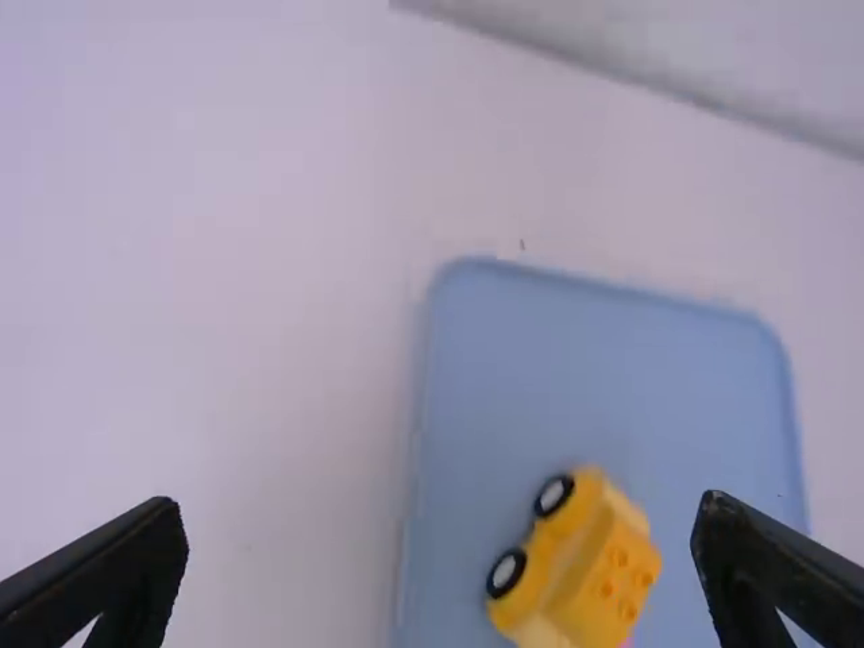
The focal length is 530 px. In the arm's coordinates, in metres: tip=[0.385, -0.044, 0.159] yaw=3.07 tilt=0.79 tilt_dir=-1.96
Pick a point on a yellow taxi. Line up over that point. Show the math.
Yellow taxi: pixel (575, 550)
Spot straight below the gripper: (326, 501)
Error right in the image ≈ 0.122 m
Error up in the image ≈ -0.024 m
Image right, in the arm's axes = (cos(yaw), sin(yaw)) = (cos(3.07), sin(3.07)) = (-0.997, 0.072)
Image up, in the arm's axes = (-sin(yaw), cos(yaw)) = (-0.072, -0.997)
Move = error right * image right + error up * image up = 0.122 * (-0.997, 0.072) + (-0.024) * (-0.072, -0.997) = (-0.120, 0.033) m
New position = tip + move = (0.385, -0.044) + (-0.120, 0.033) = (0.265, -0.011) m
Distance to move = sqrt((-0.120)^2 + 0.033^2) = 0.124 m
Lined up before the move (within 0.02 m)? 0.124 >= 0.02, so no
